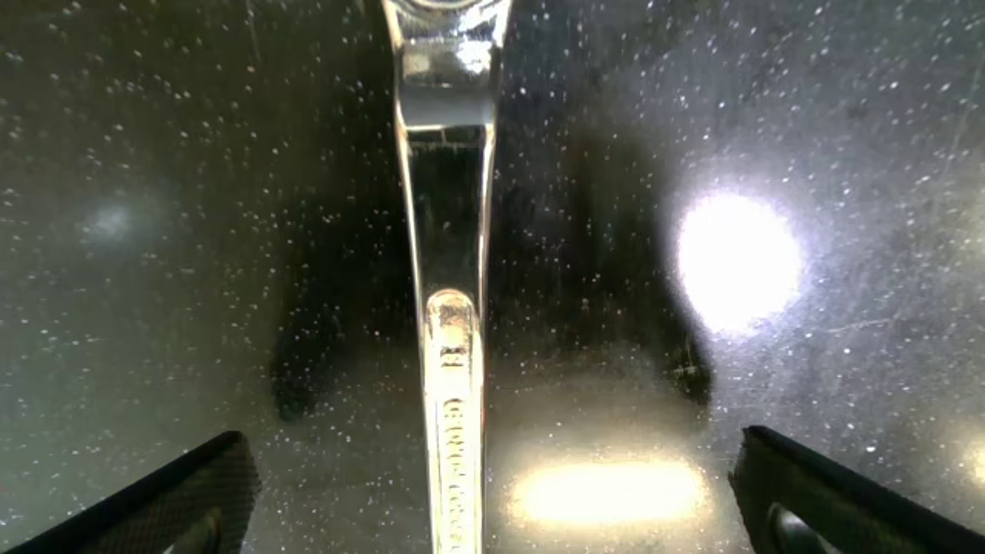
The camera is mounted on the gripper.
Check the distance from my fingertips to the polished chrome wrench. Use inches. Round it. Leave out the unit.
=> 3
